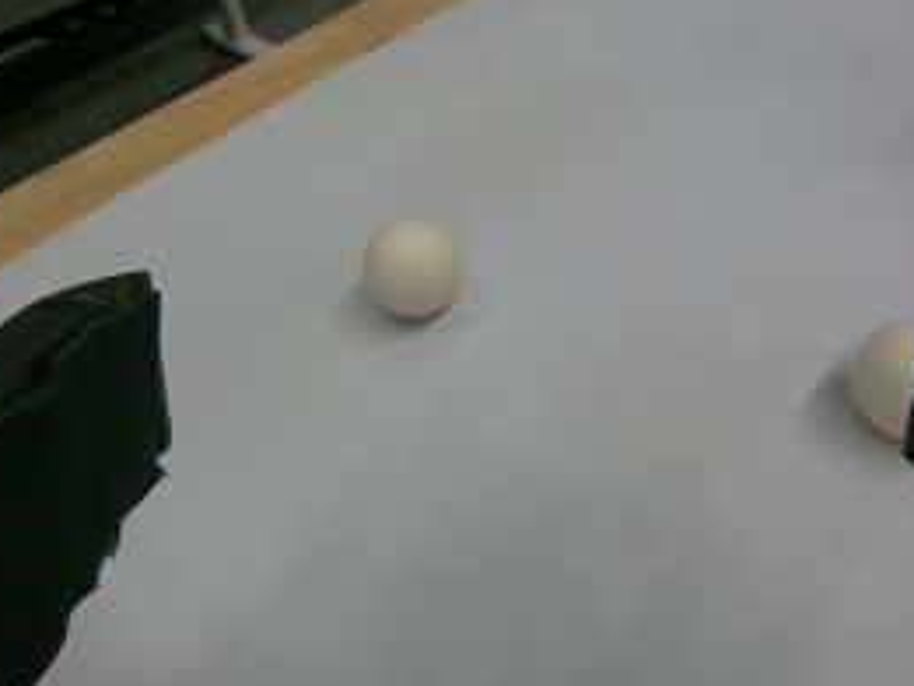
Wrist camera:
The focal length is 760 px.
1. Before I pick it up, is the small cream-coloured ball near (411, 260) wider than 5.5 centimeters?
no
2. Compute the depth of the small cream-coloured ball near (411, 260) in camera coordinates. Round it.
Roughly 29 centimeters.
